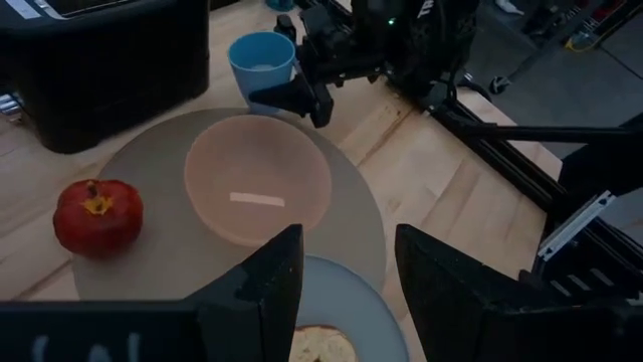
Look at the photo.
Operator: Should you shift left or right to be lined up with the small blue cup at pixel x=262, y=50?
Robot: Left.
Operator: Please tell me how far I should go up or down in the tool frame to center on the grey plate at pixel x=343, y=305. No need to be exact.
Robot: Down by 22 cm.
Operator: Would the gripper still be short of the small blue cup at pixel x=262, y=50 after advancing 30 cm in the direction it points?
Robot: Yes.
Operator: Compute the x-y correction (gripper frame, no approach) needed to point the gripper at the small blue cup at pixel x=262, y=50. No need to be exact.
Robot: Left by 10 cm, then up by 8 cm.
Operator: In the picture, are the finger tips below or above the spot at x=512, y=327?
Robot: Above.
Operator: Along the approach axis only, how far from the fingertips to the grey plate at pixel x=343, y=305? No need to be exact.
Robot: 23 cm.
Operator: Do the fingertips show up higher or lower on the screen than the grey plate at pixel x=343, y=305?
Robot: Higher.
